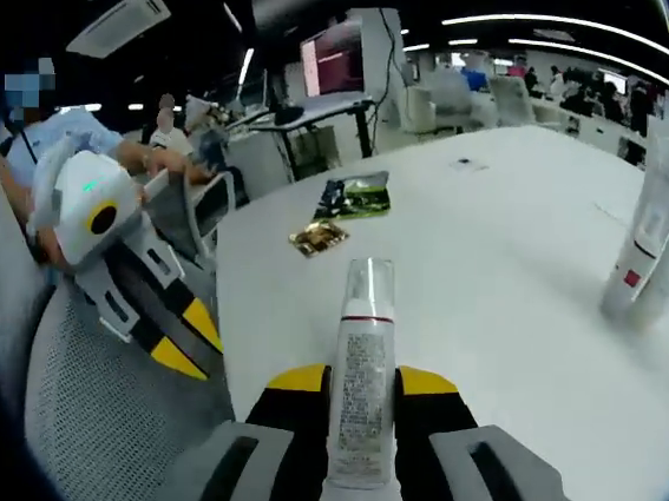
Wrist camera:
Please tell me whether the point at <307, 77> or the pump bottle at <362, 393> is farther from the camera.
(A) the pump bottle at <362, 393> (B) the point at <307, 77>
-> B
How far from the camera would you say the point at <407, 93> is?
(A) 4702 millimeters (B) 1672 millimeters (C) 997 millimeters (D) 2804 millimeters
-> D
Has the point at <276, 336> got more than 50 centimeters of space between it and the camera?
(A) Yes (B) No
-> B
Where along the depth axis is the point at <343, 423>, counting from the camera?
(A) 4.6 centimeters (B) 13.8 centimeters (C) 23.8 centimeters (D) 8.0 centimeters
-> D
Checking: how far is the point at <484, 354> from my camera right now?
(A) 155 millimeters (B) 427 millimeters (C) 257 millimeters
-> A
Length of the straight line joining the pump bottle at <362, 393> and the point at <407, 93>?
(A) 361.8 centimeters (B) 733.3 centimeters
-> A
